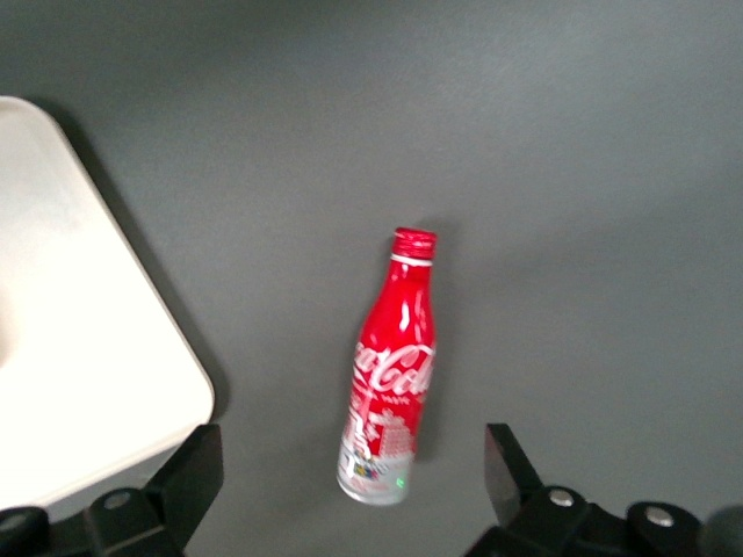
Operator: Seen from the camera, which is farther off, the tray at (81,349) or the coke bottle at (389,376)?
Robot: The tray
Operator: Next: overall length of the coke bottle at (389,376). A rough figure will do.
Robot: 0.19 meters
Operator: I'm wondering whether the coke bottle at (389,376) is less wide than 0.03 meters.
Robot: No
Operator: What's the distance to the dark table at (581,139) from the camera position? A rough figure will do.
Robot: 0.30 meters
